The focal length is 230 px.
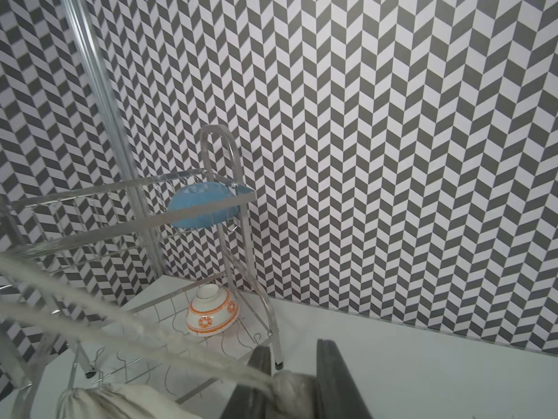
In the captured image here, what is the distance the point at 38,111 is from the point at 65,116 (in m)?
0.046

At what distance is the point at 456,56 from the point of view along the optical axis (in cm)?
33.5

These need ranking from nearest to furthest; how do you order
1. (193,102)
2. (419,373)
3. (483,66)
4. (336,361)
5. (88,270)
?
1. (336,361)
2. (483,66)
3. (419,373)
4. (193,102)
5. (88,270)

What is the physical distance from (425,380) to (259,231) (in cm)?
40.6

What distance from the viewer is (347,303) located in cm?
54.7

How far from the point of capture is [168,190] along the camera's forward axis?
657mm

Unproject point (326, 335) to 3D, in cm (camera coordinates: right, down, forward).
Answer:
(9.9, 24.6, 48.5)

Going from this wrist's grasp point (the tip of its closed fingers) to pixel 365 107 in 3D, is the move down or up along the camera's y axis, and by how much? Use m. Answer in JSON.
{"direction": "up", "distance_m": 0.210}

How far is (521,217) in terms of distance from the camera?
0.370 m

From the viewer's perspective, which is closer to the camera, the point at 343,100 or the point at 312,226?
the point at 343,100

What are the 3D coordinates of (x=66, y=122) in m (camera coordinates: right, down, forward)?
(-0.486, -0.184, 0.529)

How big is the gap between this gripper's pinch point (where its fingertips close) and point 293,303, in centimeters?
51.0

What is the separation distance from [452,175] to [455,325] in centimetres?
29.1

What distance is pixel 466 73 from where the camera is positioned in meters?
0.337

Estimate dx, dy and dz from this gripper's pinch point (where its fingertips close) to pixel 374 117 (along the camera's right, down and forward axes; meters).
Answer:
(0.155, -0.194, 0.302)

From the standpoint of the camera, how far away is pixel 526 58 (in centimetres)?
31.2

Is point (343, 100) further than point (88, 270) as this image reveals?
No

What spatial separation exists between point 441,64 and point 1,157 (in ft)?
2.554

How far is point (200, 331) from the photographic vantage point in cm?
45.7

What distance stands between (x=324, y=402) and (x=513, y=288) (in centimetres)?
52.5

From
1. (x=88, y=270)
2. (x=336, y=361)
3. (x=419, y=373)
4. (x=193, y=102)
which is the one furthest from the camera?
(x=88, y=270)

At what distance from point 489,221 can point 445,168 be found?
0.354 feet

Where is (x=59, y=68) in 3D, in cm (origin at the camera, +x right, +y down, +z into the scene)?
(-47.7, -28.4, 50.4)

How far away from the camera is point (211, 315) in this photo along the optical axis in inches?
18.32

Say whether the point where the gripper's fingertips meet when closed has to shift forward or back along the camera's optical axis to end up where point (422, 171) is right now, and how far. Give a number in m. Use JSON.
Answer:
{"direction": "forward", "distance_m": 0.304}

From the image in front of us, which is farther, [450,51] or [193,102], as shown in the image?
[193,102]

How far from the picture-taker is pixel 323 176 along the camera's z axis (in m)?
0.460
